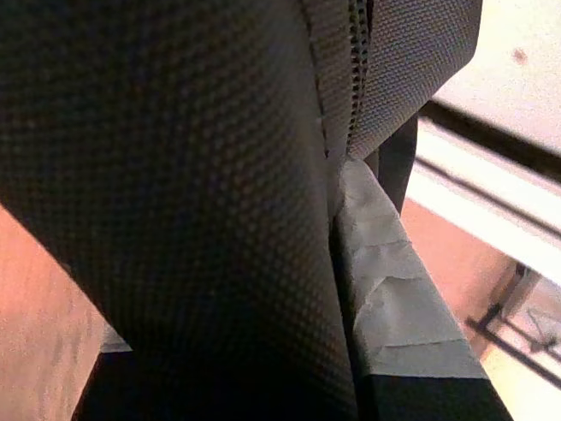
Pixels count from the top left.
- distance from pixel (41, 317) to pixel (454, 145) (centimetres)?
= 44.3
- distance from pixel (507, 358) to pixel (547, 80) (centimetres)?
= 288.8
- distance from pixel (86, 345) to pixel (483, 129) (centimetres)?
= 48.0
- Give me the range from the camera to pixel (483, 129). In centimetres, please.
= 58.9
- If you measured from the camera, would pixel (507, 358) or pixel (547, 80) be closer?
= pixel (547, 80)
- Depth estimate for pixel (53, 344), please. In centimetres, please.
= 56.2
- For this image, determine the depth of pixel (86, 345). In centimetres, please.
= 60.3
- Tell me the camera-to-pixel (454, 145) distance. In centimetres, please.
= 57.2
